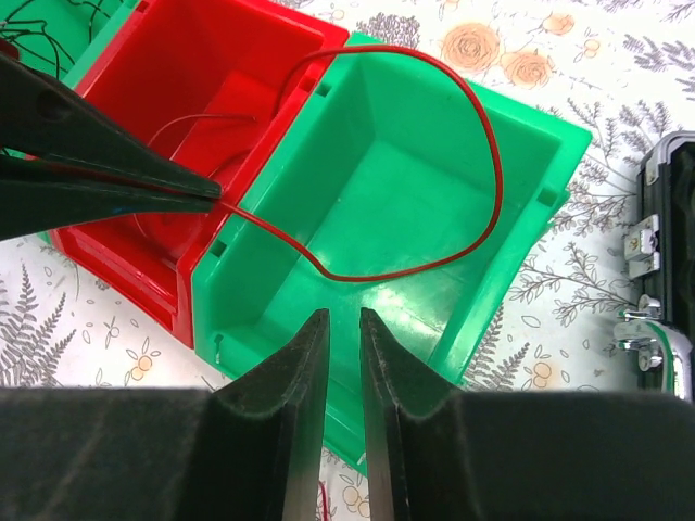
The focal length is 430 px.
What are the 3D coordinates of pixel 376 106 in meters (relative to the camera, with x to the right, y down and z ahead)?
(0.016, -0.088, 0.235)

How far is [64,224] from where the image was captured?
132 mm

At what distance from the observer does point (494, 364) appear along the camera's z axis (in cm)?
23.5

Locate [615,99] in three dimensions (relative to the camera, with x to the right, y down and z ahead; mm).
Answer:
(163, -101, 258)

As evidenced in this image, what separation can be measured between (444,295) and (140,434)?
225 millimetres

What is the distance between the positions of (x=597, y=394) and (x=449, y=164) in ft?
0.754

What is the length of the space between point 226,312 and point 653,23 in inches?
12.26

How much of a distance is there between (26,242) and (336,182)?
234mm

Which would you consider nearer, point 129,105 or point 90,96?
point 90,96

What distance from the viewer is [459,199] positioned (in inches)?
10.07

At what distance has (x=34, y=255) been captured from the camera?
30.2cm

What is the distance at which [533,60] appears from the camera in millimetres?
272

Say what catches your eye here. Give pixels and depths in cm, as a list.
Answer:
- black case (668, 175): 20.8 cm

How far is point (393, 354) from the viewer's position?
10.0cm

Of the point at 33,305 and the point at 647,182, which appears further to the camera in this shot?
the point at 33,305

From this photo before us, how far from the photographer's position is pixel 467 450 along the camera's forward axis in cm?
3.1

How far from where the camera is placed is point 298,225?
238mm

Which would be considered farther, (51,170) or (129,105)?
(129,105)
